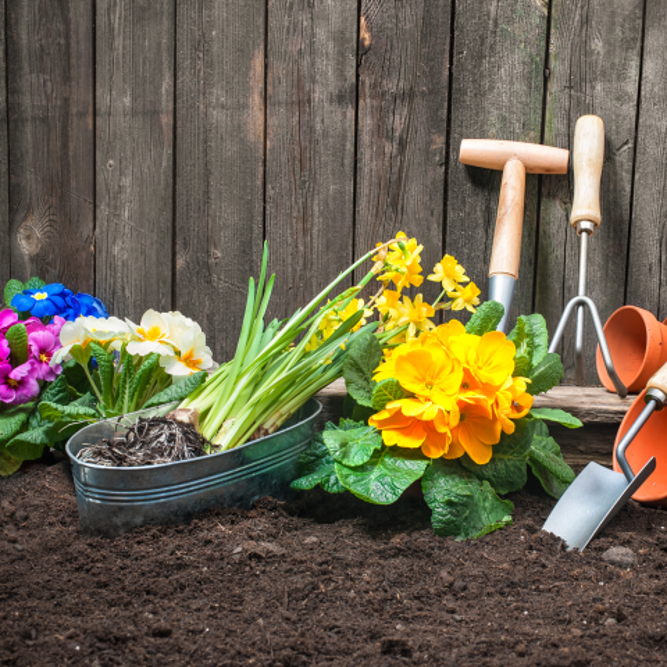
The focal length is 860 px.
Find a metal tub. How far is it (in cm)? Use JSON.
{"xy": [184, 480], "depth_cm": 86.6}
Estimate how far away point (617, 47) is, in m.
1.165
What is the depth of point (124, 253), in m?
1.236
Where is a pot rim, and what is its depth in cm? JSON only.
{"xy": [188, 460], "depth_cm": 86.0}
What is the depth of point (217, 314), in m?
1.240
